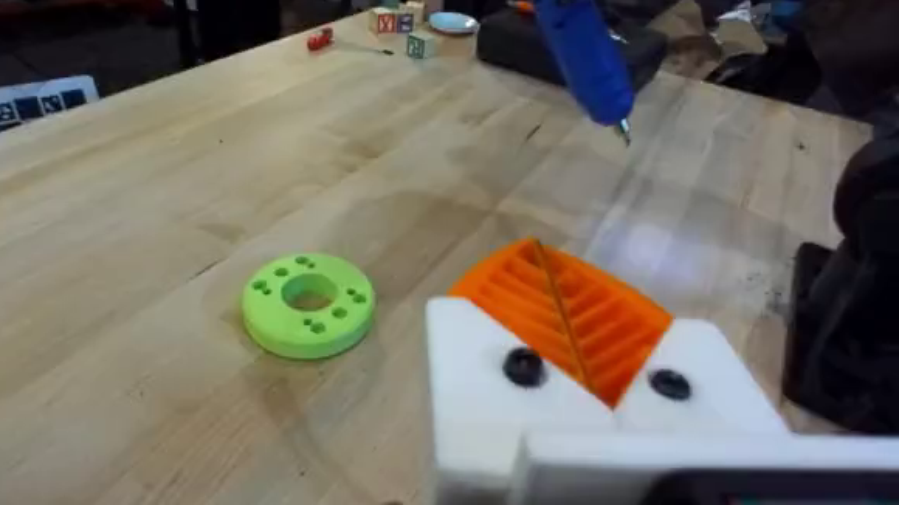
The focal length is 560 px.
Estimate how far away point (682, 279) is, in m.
0.462
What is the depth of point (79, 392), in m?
0.329
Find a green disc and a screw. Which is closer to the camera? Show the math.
Green disc: at (307, 301), depth ≈ 39.9 cm
Screw: at (521, 364), depth ≈ 11.3 cm
Depths: 11.3 < 39.9
Closer to the camera: screw
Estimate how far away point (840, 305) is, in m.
0.360
